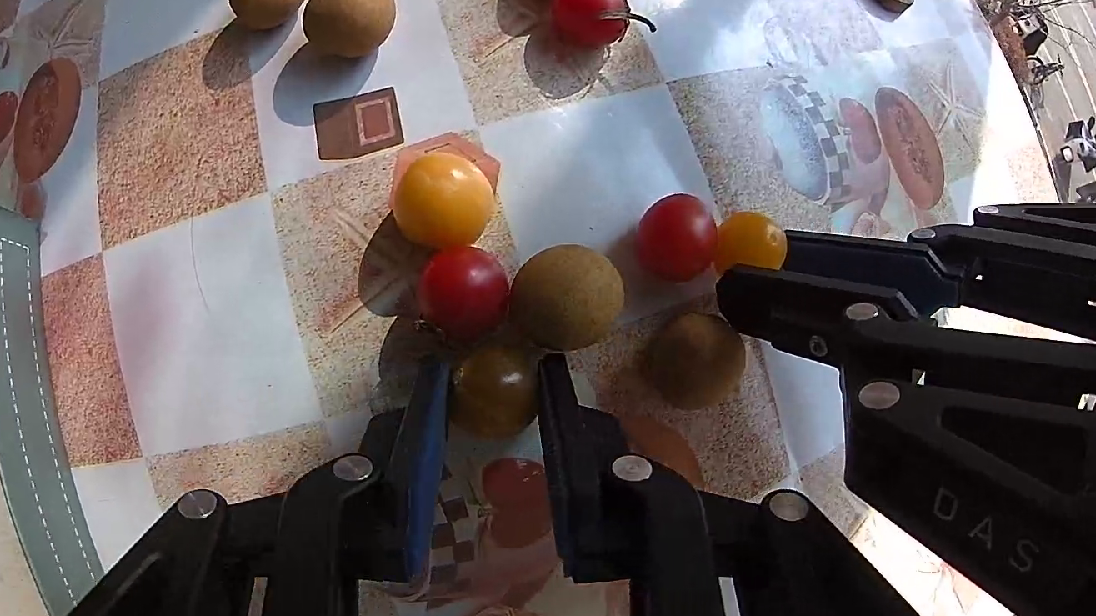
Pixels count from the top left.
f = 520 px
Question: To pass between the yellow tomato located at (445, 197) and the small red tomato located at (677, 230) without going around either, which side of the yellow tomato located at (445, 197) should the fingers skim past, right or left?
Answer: Right

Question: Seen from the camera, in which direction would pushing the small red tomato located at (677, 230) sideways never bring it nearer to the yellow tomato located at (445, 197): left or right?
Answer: Right

